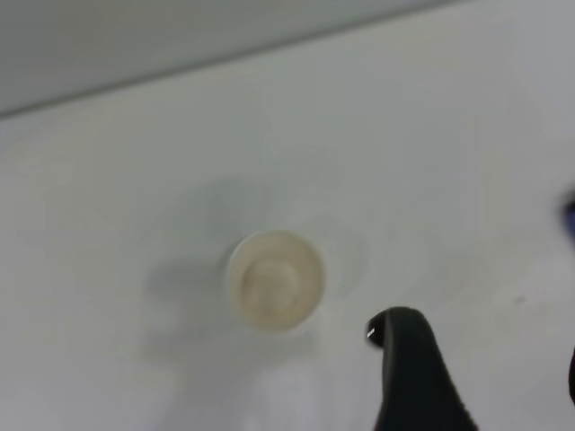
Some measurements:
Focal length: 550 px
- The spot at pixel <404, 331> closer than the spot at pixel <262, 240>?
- yes
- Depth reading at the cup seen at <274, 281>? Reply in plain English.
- 22.1 inches from the camera.
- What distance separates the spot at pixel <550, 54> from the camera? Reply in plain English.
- Estimated at 25.4 inches.
